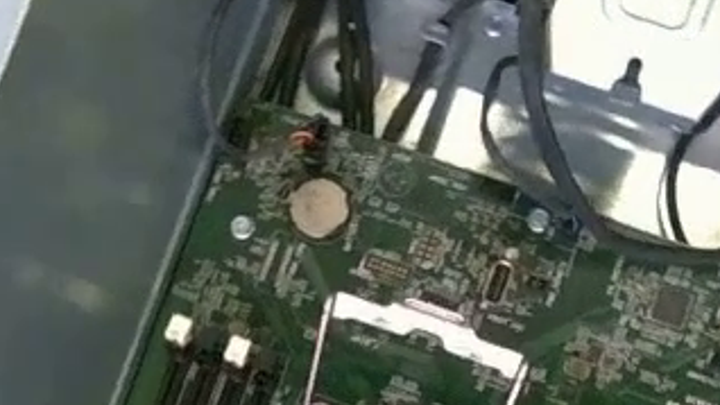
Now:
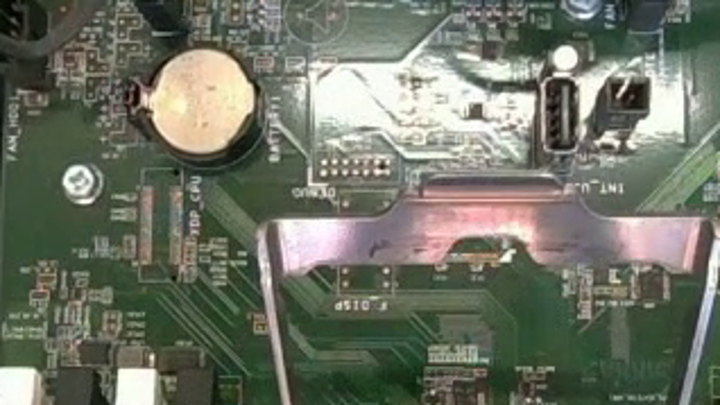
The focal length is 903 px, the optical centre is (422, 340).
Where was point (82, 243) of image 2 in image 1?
[230, 257]
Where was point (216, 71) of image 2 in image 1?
[332, 194]
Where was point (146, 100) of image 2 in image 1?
[290, 198]
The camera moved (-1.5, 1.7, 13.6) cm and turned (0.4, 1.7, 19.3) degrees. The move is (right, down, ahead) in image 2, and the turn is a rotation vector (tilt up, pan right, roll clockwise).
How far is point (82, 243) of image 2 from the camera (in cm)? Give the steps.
In image 1: (230, 257)
Lens distortion: small
With the camera's turn undone = (230, 257) rotated by (-0.4, -1.7, -19.3) degrees = (187, 336)
Shift in x = 187 − 82 = 105 px
Pixels from centre = 187 − 422 = -235 px
Depth = (focal length × move right − pixels from centre × move ahead) ÷ shift = (903 × (-1.5) − (-235) × 13.6) ÷ 105 = (-1354.5 − (-3196)) ÷ 105 = 1841.5 ÷ 105 = 17.5 cm
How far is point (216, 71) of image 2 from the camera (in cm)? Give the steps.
In image 1: (332, 194)
Lens distortion: small
With the camera's turn undone = (332, 194) rotated by (-0.4, -1.7, -19.3) degrees = (263, 242)
Shift in y = 242 − 71 = 171 px
Pixels from centre = 242 − 340 = -98 px
Depth = (focal length × move down − pixels from centre × move ahead) ÷ shift = (903 × 1.7 − (-98) × 13.6) ÷ 171 = (1535.1 − (-1332.8)) ÷ 171 = 2867.9 ÷ 171 = 16.8 cm
